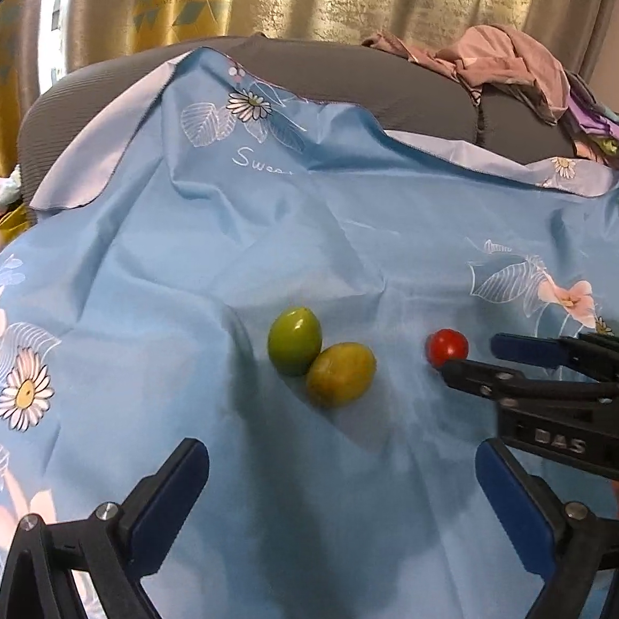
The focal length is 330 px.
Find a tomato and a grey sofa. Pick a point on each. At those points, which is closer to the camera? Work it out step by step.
Tomato: pixel (446, 346), depth: about 21.7 cm
Grey sofa: pixel (426, 91), depth: about 39.8 cm
Depths: 21.7 < 39.8
Closer to the camera: tomato
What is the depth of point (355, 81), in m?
0.358
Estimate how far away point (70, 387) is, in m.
0.158
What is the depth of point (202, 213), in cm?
28.4
